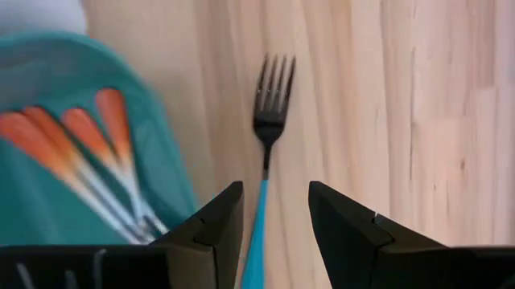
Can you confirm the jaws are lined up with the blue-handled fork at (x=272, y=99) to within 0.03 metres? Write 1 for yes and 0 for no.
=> 1
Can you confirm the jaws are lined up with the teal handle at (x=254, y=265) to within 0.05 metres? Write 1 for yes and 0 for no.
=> 0
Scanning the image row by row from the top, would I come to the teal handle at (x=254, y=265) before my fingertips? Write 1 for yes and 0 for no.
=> 0
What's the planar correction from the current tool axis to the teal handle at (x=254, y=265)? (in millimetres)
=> left 11 millimetres, down 121 millimetres
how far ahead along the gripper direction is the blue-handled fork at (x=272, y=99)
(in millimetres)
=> ~109 millimetres
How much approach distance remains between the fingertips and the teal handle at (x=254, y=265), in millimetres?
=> ~79 millimetres
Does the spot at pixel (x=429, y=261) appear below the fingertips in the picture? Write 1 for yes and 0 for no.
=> 1
